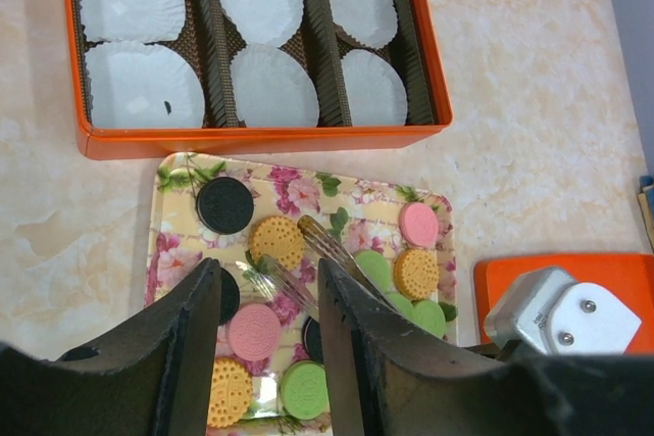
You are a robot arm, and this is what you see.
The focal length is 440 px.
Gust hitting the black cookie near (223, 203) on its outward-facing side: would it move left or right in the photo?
right
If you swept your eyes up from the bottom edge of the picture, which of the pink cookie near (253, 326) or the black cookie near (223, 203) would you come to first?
the pink cookie
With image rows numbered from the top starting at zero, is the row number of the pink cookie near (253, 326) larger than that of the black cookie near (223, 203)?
yes
